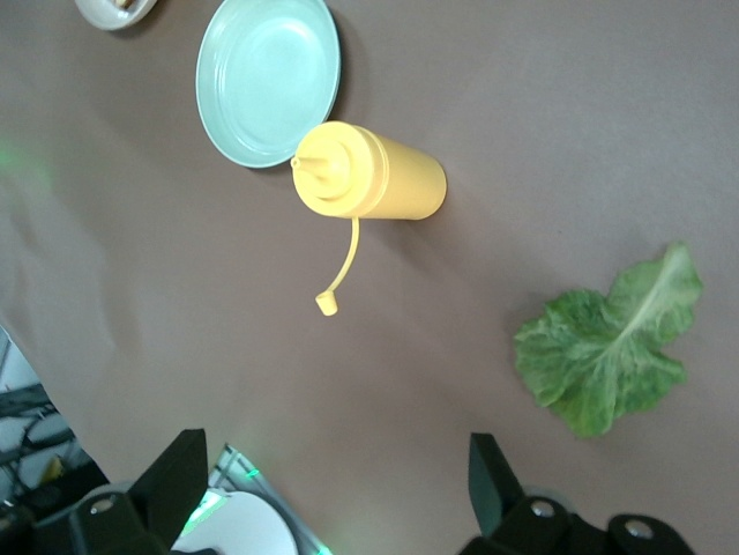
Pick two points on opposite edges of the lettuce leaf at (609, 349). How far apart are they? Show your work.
Actual size ~ 14.4 cm
Edge pixels: (531, 391), (693, 304)
Size in pixels = sqrt((693 - 531)**2 + (391 - 304)**2) = 184 px
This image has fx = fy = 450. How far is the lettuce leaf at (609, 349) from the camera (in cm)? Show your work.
Distance from the camera = focal length * actual size / size in pixels = 450 * 14.4 / 184 = 35.2 cm
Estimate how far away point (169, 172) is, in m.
0.602
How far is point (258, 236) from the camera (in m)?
0.540
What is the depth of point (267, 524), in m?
0.543
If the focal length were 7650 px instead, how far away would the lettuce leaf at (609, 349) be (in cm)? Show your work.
Distance from the camera = focal length * actual size / size in pixels = 7650 * 14.4 / 184 = 598.7 cm
